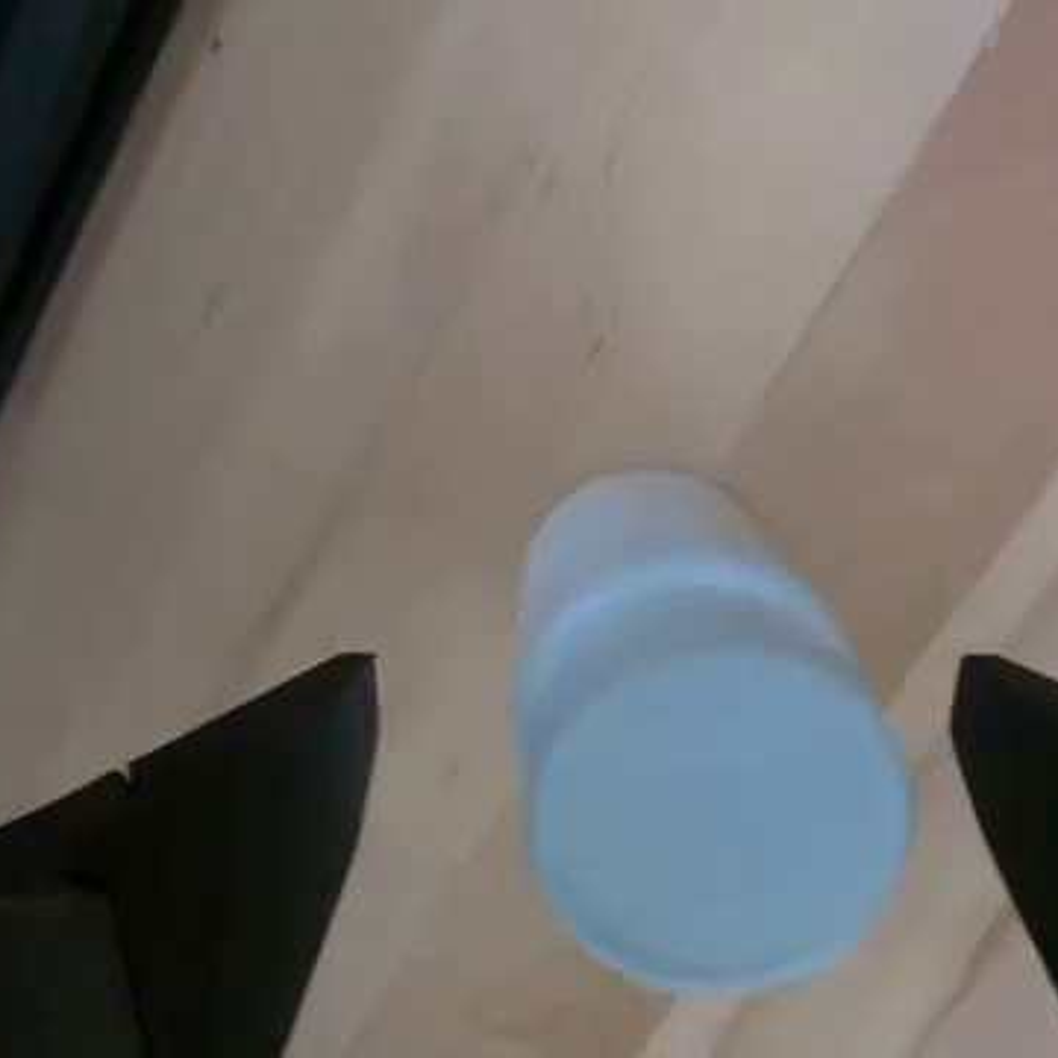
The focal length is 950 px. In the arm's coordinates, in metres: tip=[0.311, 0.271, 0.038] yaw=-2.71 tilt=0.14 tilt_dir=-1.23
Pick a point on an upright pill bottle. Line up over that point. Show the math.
Upright pill bottle: at (697, 747)
Going straight down, the gripper lands at: (672, 704)
Offset right in the picture ~ -0.001 m
Offset up in the picture ~ 0.006 m (as if seen from straight overhead; perspective puts the point's pixel below the landing spot)
Picture right, in the arm's axes = (cos(yaw), sin(yaw)) = (cos(-2.71), sin(-2.71)) = (-0.908, -0.418)
Picture up, in the arm's axes = (-sin(yaw), cos(yaw)) = (0.418, -0.908)
Move = offset right * picture right + offset up * picture up = -0.001 * (-0.908, -0.418) + 0.006 * (0.418, -0.908) = (0.003, -0.005) m
Goal = tip + move = (0.311, 0.271) + (0.003, -0.005) = (0.314, 0.266) m
Distance to move = sqrt(0.003**2 + (-0.005)**2) = 0.006 m
Lined up already (within 0.02 m)? 0.006 < 0.02, so yes
